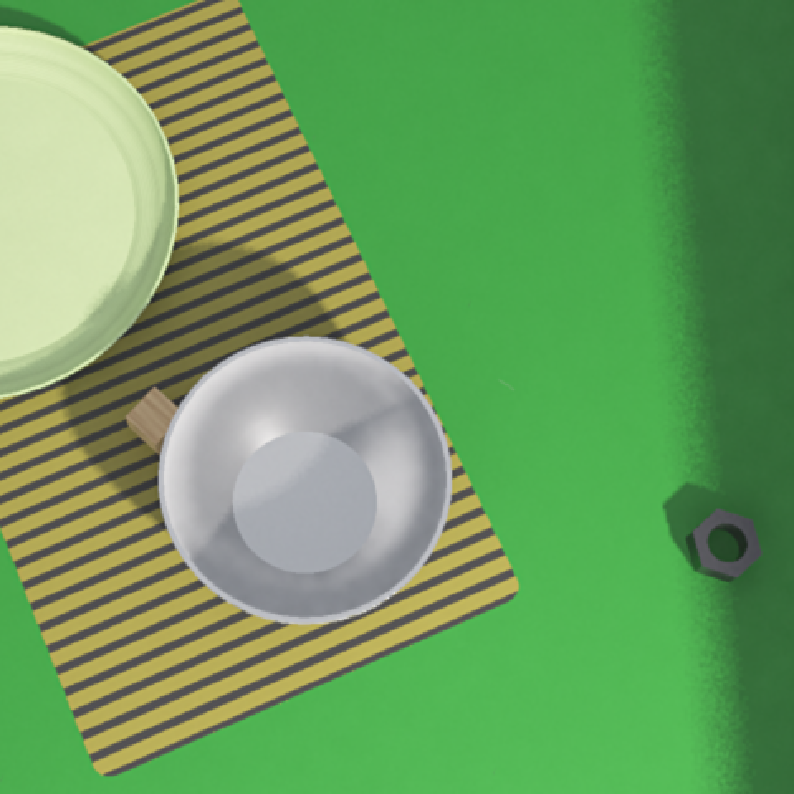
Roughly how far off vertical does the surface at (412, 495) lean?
About 36°.
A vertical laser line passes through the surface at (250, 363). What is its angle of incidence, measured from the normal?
About 79°.
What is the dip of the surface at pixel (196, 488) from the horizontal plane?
About 55°.
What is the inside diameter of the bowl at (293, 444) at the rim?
About 16.9 cm.
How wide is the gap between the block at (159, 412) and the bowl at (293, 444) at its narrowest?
About 1.7 cm.
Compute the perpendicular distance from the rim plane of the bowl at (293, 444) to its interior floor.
About 7.3 cm.
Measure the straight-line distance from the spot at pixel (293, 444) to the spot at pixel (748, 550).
About 29.4 cm.
